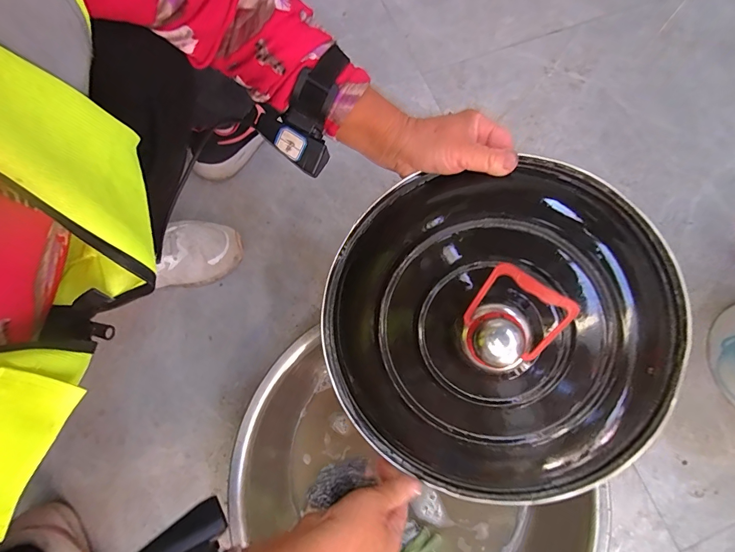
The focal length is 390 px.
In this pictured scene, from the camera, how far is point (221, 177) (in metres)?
0.620

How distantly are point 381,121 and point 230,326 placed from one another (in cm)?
36.4

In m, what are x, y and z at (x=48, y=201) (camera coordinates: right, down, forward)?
(-0.135, -0.031, 0.164)

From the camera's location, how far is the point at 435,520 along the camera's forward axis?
471 millimetres

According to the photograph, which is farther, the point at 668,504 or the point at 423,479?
the point at 668,504

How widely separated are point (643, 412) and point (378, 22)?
76.2 centimetres

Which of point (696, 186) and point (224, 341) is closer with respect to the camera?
point (224, 341)

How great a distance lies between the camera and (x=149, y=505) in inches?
19.43

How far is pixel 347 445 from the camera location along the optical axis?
488 mm

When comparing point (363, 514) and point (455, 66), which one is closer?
point (363, 514)

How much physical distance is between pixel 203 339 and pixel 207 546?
304mm

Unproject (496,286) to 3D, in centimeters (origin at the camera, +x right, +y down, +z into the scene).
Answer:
(10.9, 0.9, 32.7)

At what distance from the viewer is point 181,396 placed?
52.8 centimetres

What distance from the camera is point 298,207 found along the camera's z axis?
23.69 inches

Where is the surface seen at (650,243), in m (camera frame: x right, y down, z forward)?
(0.240, -0.028, 0.329)

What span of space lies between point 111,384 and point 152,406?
0.068 m

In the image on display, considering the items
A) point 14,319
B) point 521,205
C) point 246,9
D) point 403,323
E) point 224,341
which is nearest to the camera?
point 14,319

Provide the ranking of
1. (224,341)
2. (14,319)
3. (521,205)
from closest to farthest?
(14,319), (521,205), (224,341)

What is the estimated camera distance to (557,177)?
34.5 cm

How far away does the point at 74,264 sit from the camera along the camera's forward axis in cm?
25.0

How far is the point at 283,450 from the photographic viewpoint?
0.509 m

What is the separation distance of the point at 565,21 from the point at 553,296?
704 mm

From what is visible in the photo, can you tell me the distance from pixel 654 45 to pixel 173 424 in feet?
3.336
